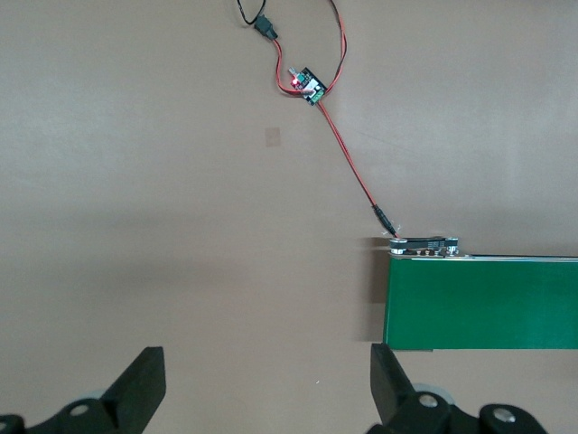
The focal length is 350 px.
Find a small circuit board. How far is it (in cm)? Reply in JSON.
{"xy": [303, 80], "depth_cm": 54.1}
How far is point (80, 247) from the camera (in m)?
0.568
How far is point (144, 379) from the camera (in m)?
0.129
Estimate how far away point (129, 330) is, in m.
0.595
